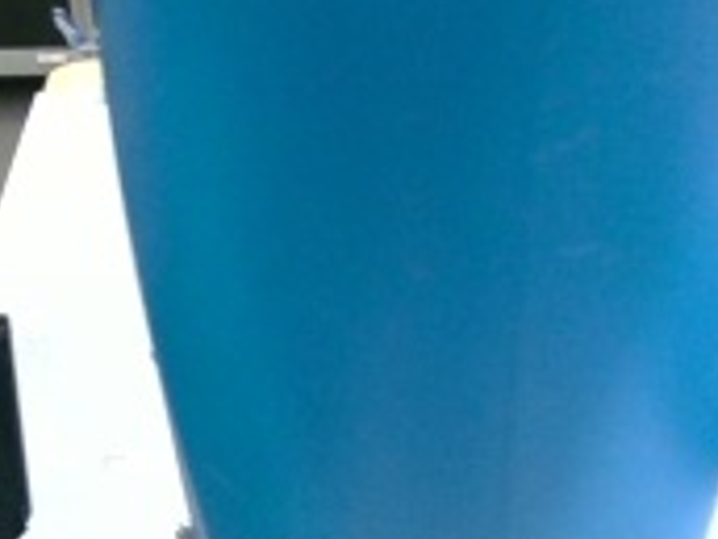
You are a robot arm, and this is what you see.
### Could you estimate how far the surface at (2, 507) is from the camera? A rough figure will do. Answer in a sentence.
In this image, the depth of the surface at (2, 507) is roughly 90 millimetres.

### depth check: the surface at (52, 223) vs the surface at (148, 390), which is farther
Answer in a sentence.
Out of the surface at (52, 223) and the surface at (148, 390), the one further from the camera is the surface at (52, 223).

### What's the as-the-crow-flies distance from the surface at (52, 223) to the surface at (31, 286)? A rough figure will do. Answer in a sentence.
The estimated distance from the surface at (31, 286) to the surface at (52, 223) is 45 millimetres.

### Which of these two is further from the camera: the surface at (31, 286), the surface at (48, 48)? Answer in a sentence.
Checking the surface at (31, 286) against the surface at (48, 48), the farther from the camera turns out to be the surface at (48, 48).

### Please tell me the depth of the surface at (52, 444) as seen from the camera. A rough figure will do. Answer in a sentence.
From where the picture was taken, the surface at (52, 444) is about 283 millimetres away.

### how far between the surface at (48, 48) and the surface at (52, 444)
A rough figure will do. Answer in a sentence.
The direct distance between the surface at (48, 48) and the surface at (52, 444) works out to 1683 millimetres.

